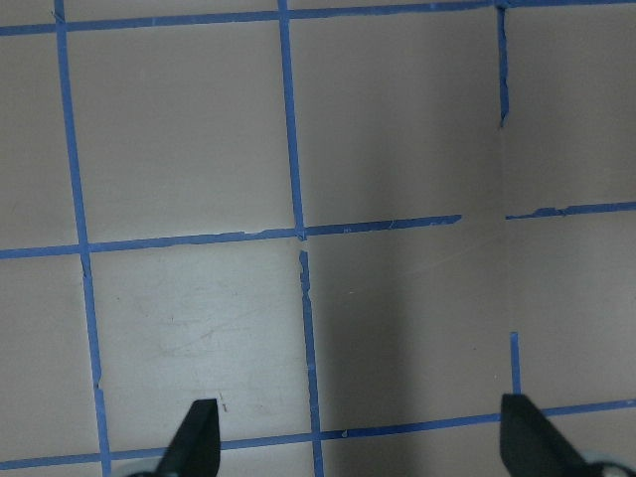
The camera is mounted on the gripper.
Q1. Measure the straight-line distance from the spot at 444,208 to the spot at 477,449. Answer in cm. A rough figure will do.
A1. Approx. 29 cm

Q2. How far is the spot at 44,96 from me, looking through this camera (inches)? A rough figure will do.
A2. Approx. 19 in

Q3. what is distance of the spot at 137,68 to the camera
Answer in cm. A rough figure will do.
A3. Approx. 50 cm

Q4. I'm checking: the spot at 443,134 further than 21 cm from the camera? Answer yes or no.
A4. Yes

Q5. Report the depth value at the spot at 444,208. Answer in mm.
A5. Approx. 527 mm

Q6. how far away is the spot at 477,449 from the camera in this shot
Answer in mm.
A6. Approx. 548 mm

